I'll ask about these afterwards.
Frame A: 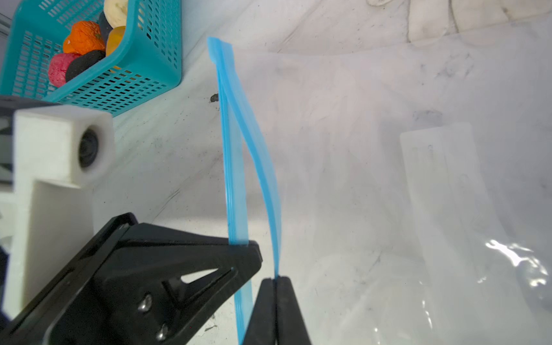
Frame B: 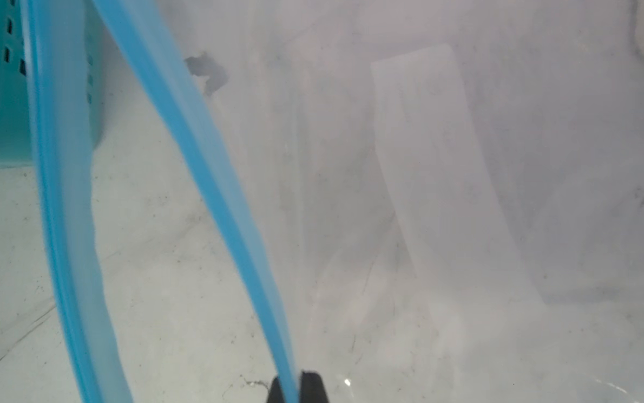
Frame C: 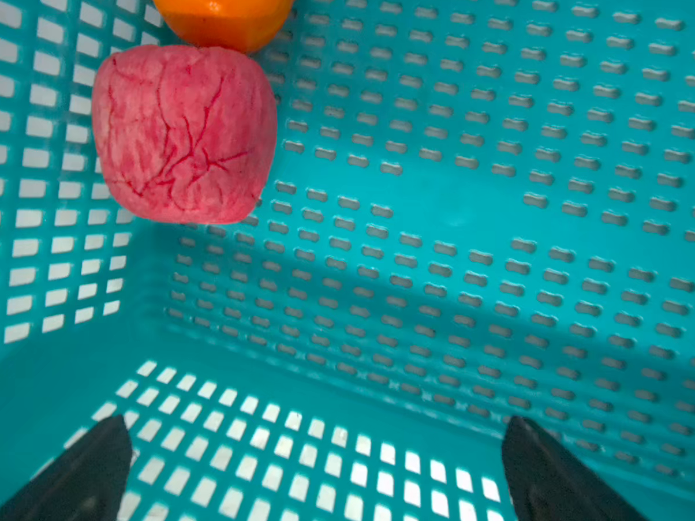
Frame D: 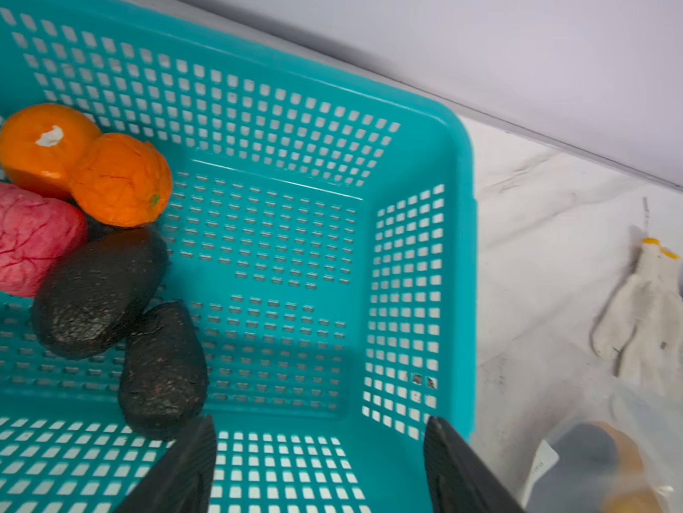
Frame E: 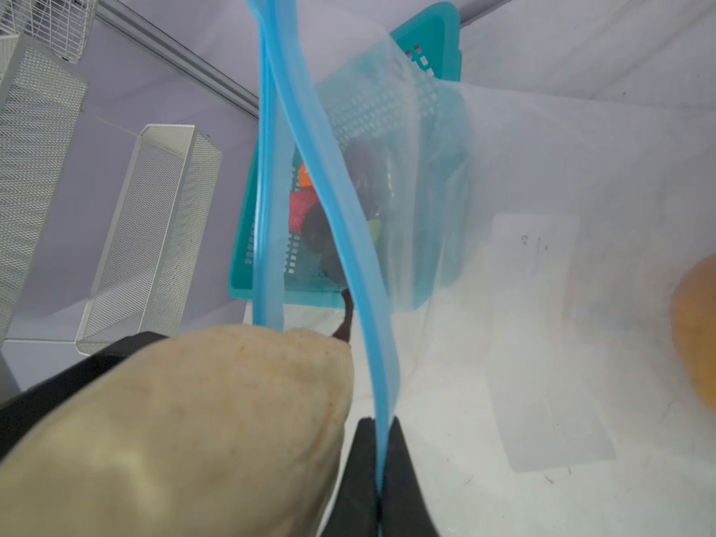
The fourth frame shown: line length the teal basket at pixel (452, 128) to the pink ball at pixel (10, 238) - 28 cm.
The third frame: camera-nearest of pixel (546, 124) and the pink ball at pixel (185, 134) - The pink ball at pixel (185, 134).
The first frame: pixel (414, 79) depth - 21 cm.
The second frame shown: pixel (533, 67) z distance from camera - 20 cm.
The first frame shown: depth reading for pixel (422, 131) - 20 cm.
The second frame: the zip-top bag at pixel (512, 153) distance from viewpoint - 20 cm.
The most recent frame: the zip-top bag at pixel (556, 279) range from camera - 25 cm.
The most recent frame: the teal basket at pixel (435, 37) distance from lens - 27 cm.
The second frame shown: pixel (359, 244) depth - 19 cm.
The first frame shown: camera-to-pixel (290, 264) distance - 22 cm.
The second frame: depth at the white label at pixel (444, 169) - 20 cm.
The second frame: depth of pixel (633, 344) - 18 cm.
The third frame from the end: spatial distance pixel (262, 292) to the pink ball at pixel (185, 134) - 9 cm.
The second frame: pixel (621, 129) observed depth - 19 cm.
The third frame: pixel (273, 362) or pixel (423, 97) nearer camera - Pixel (423, 97).
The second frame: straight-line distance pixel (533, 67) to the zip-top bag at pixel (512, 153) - 5 cm.
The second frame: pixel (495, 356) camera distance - 19 cm.
